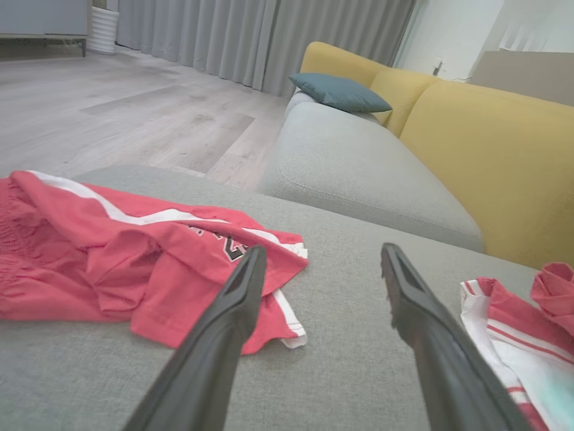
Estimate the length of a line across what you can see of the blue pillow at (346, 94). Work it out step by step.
True size ≈ 63.0 cm
Endpoints: (290, 76), (390, 109)
Size in the image = √((390 − 290)² + (109 − 76)²) = 105 px
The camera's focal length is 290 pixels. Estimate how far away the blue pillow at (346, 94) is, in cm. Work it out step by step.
Distance = focal length × true size / size in the image = 290 × 63.0 / 105 = 174.0 cm
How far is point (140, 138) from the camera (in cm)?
132.7
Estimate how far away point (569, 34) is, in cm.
136.4
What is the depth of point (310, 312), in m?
0.259
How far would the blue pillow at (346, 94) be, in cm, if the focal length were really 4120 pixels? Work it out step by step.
Distance = focal length × true size / size in the image = 4120 × 63.0 / 105 = 2472.0 cm
